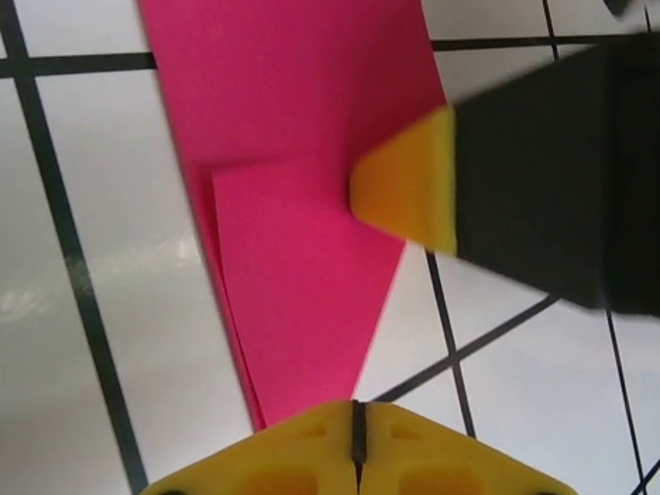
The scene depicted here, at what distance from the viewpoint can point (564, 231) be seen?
0.116 metres

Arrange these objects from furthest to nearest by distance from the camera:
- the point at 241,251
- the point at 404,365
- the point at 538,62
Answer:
1. the point at 538,62
2. the point at 404,365
3. the point at 241,251

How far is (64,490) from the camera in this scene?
0.111m

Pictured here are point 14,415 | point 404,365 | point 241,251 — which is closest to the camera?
point 14,415

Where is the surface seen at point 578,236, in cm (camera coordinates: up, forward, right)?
(0.2, 11.5, 5.2)

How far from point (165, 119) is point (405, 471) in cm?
9.3

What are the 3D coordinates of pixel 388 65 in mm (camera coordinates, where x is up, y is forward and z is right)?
(56, 169, 18)

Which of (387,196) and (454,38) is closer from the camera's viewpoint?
(387,196)

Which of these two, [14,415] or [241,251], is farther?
[241,251]

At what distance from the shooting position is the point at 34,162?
0.111m

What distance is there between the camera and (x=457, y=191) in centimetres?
12.4

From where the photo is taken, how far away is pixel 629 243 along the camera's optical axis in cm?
11.6

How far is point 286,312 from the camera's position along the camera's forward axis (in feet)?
0.469

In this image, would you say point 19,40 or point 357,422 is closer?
point 357,422

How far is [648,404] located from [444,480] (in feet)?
0.762

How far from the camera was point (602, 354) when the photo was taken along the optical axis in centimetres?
23.5

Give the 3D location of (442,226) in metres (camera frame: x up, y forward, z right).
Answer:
(0.005, 0.125, 0.025)

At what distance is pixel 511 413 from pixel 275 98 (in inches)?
5.31

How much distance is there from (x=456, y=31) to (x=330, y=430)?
155 millimetres

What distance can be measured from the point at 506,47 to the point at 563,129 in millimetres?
106

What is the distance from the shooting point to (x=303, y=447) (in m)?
0.076

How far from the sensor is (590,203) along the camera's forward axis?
11.4 centimetres

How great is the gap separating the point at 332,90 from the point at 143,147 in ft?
0.187
